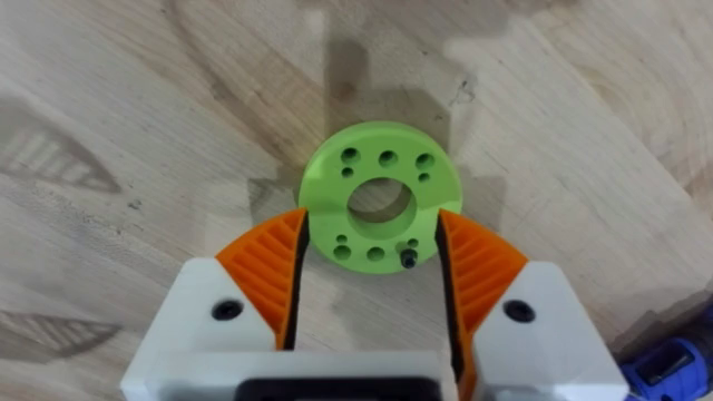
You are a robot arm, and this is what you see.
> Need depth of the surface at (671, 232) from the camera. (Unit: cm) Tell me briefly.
The estimated depth of the surface at (671, 232) from the camera is 27.6 centimeters.
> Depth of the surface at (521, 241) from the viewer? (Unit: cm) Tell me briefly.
The surface at (521, 241) is at a depth of 26.4 centimeters.
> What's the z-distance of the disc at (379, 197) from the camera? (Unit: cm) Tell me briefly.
The disc at (379, 197) lies at roughly 23.4 centimeters from the camera.
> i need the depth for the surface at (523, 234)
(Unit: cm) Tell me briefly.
From where the picture was taken, the surface at (523, 234) is about 26.1 centimeters away.
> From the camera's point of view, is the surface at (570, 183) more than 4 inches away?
Yes.
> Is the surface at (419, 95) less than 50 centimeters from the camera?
Yes.
